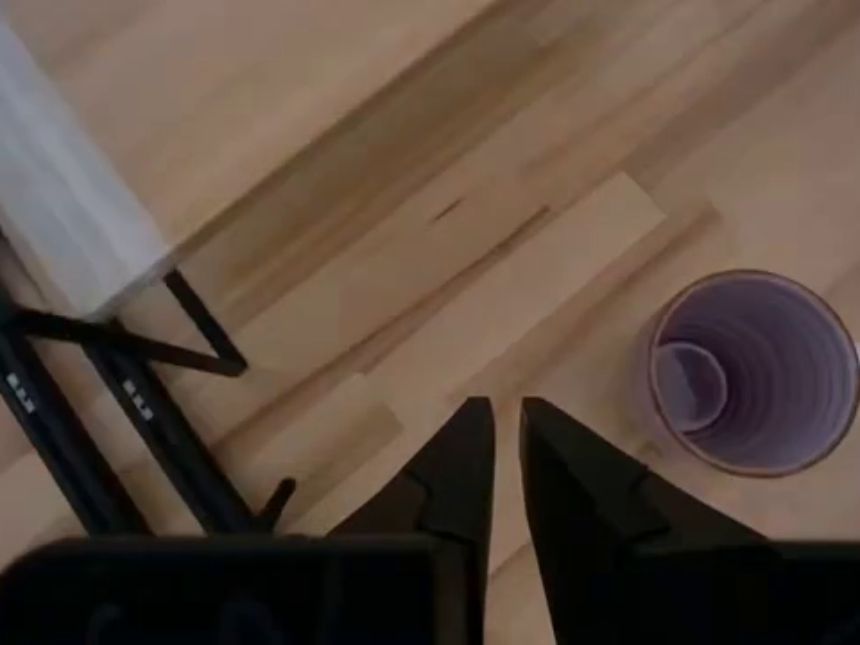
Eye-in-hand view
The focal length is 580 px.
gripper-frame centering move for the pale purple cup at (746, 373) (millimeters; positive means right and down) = (140, 70)
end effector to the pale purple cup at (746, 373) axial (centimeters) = 18.0
